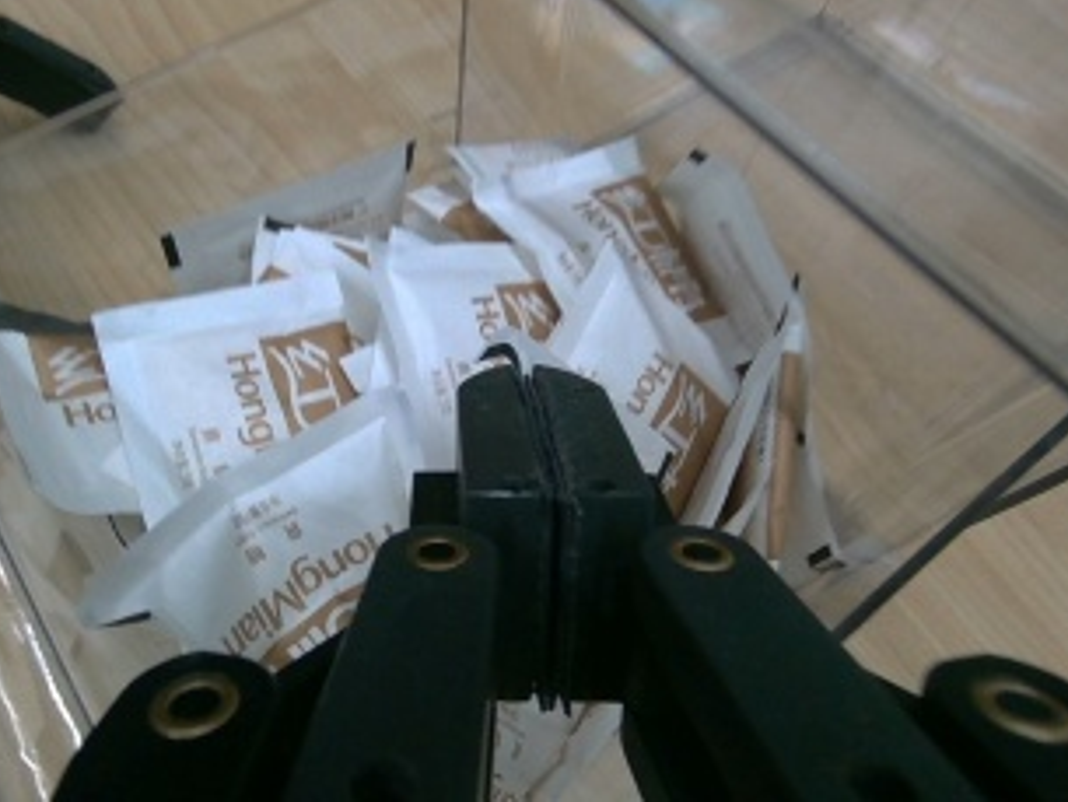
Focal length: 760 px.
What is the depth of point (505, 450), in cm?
8.9
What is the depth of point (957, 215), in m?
0.262
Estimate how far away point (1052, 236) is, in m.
0.257
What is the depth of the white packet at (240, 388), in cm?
14.6
